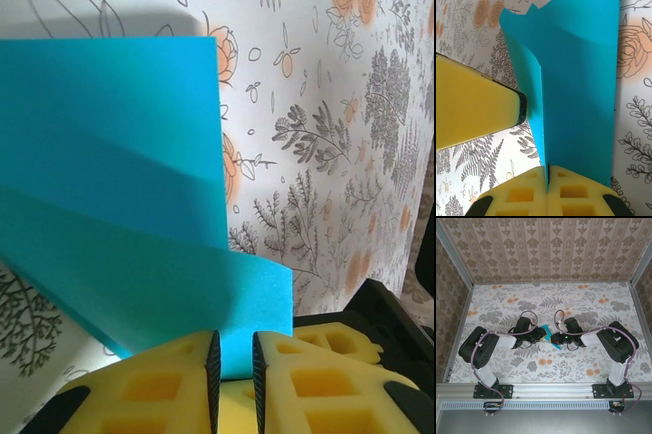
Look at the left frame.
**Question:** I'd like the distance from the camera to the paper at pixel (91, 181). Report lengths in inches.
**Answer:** 3.2 inches.

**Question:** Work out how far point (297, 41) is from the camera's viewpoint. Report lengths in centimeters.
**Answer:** 15.0 centimeters.

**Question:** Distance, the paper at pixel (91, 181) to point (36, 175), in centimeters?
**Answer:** 1.2 centimeters.

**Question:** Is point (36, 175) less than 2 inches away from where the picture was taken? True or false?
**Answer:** False.

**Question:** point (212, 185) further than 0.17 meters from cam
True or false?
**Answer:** False.

